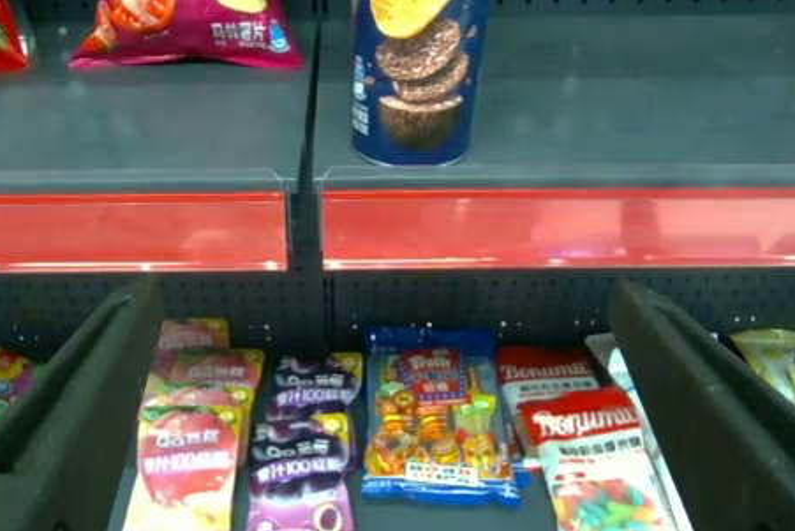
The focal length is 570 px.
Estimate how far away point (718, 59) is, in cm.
41.2
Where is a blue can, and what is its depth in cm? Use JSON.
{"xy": [420, 34], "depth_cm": 25.0}
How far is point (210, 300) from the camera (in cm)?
71.2
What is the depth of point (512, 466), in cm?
60.7
